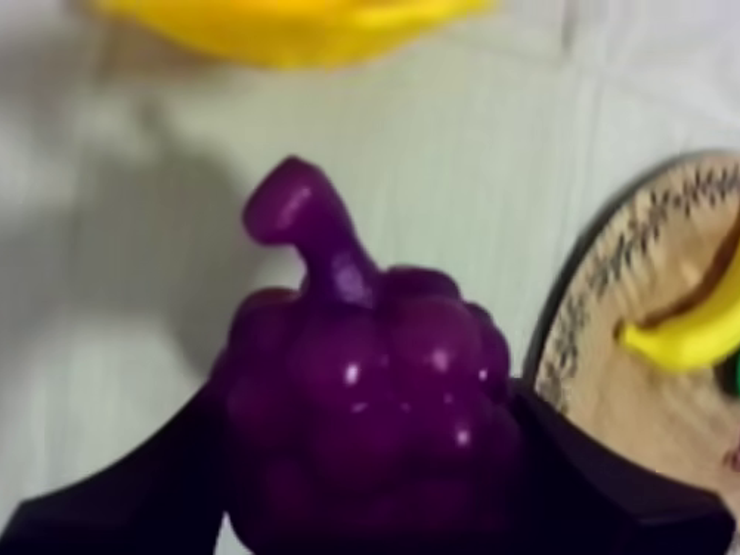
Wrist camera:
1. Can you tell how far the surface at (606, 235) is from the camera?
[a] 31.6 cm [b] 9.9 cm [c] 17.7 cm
[a]
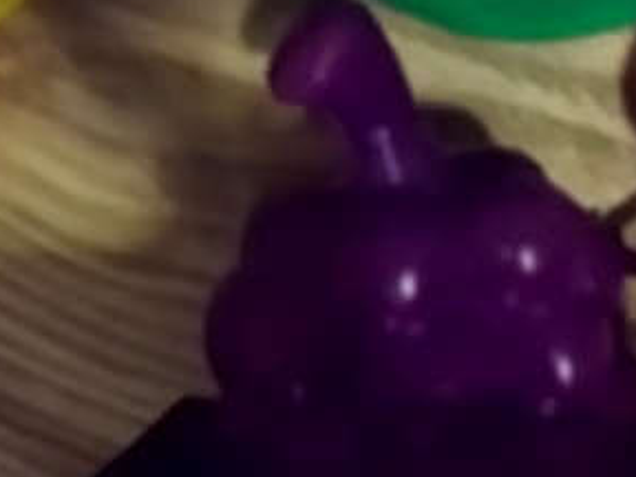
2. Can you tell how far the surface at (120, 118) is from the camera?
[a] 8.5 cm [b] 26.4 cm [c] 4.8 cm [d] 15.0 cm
[d]
